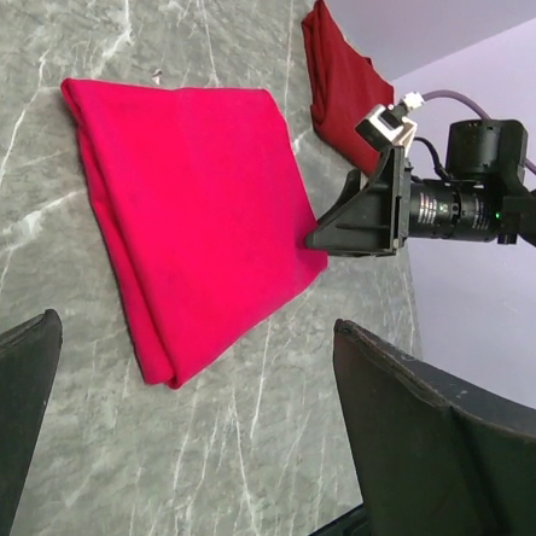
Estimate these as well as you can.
[request] Report the distance the pink cloth near 198,198 lies ahead of the fingertips along the gripper's heading. Measure in centimetres. Roughly is fine. Format: JSON
[reply] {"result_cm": 21}
